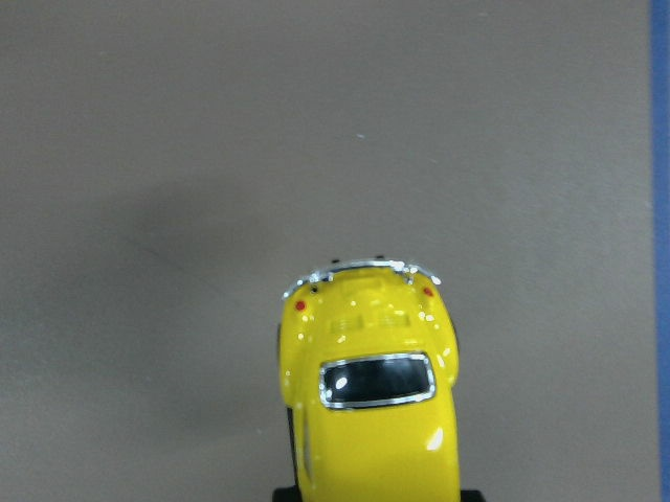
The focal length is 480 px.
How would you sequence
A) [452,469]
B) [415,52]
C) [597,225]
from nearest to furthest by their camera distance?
[452,469] < [415,52] < [597,225]

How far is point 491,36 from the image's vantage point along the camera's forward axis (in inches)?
9.35

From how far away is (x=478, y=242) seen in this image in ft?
0.833

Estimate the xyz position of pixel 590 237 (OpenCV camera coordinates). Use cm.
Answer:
(13.8, -0.6, 26.0)

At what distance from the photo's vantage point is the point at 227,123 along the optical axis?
231 mm

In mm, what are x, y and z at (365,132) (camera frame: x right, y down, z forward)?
(15, -58, 238)

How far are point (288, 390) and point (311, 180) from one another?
0.465ft

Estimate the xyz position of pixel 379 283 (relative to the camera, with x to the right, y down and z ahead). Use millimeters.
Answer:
(11, 8, 116)

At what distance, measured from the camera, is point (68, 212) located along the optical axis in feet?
0.748

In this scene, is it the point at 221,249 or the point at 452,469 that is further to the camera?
the point at 221,249

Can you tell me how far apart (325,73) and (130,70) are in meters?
0.090

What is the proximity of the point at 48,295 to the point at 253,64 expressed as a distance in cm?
14.9

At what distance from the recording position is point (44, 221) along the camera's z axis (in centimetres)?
22.7

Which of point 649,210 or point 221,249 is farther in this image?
point 649,210

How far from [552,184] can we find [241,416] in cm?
20.4

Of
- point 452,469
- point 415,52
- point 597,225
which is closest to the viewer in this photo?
point 452,469

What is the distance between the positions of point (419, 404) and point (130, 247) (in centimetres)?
17.9

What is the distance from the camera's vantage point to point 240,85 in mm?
228

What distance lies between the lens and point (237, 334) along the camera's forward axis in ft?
0.812

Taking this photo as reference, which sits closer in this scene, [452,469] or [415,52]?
[452,469]

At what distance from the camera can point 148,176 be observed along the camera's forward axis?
0.754 feet

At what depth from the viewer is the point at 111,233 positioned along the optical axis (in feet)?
0.760

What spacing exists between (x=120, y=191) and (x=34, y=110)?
0.052m
